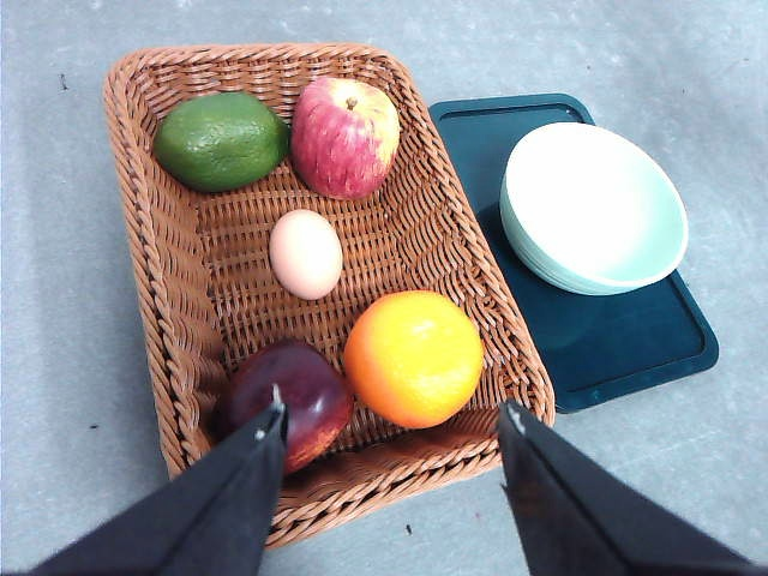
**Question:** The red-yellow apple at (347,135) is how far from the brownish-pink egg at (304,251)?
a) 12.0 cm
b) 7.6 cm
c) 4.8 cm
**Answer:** b) 7.6 cm

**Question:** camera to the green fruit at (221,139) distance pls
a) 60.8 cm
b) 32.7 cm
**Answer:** b) 32.7 cm

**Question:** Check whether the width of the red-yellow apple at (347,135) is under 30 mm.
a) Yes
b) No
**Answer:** b) No

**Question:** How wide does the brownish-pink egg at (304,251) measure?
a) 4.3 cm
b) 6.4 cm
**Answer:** a) 4.3 cm

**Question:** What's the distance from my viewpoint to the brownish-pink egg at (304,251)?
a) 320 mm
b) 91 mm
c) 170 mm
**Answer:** a) 320 mm

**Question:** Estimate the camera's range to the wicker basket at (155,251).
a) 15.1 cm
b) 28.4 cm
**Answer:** b) 28.4 cm

